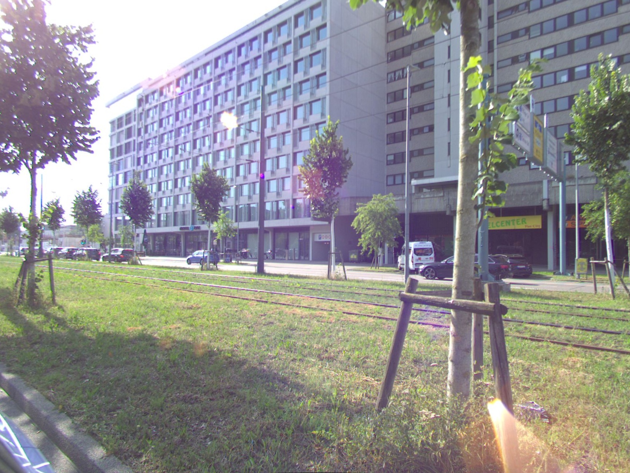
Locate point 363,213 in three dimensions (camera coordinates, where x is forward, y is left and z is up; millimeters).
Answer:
(33172, -4153, 1851)

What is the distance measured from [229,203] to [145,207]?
26.1 metres

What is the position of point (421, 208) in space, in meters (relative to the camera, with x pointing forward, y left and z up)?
(35.60, -9.73, 2.48)

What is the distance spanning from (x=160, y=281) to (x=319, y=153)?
8.58 metres

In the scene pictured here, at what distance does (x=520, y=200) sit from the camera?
30135 millimetres

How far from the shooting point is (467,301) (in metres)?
10.2

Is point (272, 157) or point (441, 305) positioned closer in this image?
point (441, 305)

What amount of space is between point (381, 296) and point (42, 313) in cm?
807

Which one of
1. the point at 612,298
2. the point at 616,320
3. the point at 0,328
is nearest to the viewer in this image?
the point at 0,328

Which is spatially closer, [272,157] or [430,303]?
[430,303]

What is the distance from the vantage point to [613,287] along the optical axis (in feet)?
37.6

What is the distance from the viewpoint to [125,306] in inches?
374

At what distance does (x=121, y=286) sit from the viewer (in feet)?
45.3

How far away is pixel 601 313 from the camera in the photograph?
328 inches

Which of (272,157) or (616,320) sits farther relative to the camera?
(272,157)

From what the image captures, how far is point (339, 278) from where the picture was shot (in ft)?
56.6

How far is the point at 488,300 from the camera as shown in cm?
1030

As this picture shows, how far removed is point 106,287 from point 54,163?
572cm

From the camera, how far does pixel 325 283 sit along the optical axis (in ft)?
49.7

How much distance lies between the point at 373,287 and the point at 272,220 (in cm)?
3795

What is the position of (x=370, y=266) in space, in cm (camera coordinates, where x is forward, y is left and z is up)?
(3885, -552, -287)

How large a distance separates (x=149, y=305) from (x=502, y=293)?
10.4 m

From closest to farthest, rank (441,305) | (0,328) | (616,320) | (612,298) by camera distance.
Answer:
(0,328)
(616,320)
(441,305)
(612,298)
